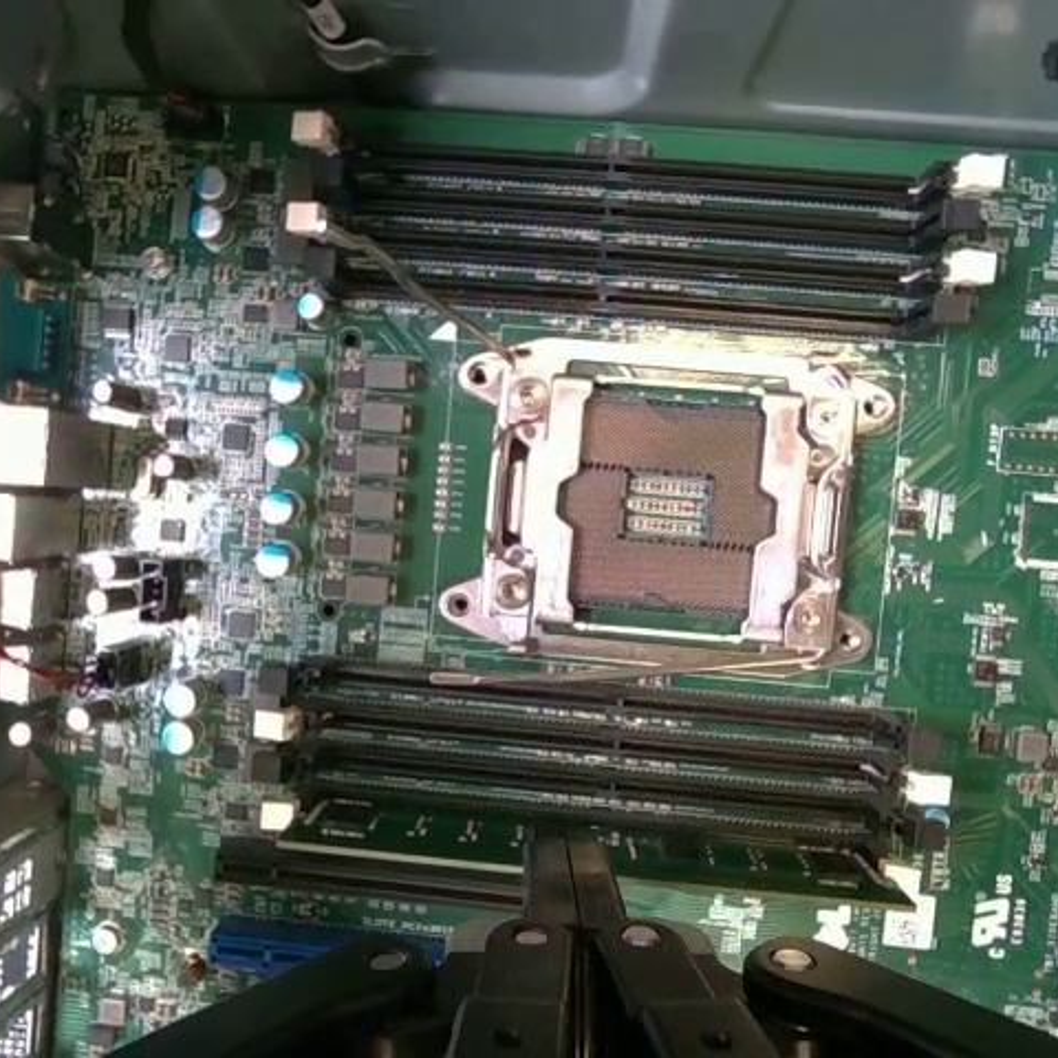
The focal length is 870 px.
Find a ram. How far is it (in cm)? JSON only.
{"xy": [735, 851], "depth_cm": 20.0}
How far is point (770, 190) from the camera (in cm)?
20.3
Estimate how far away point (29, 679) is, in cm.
20.6
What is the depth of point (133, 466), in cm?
21.7
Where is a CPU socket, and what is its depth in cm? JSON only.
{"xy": [679, 497], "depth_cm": 20.9}
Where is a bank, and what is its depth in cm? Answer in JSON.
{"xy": [591, 752], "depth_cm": 21.0}
